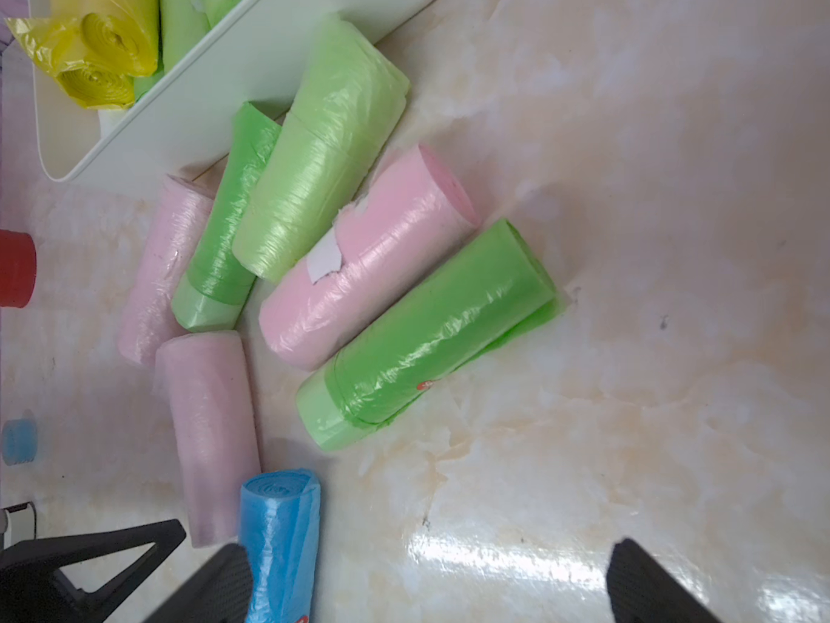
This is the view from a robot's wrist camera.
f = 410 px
1. If paint floods the photo upward from the bottom, does the bright green roll seen at 214,288 stay clear of it longer than the blue roll seen at 283,495?
yes
2. After a horizontal flip of this frame, like a selfie preview, where would the blue roll seen at 283,495 appear: right or left?
right
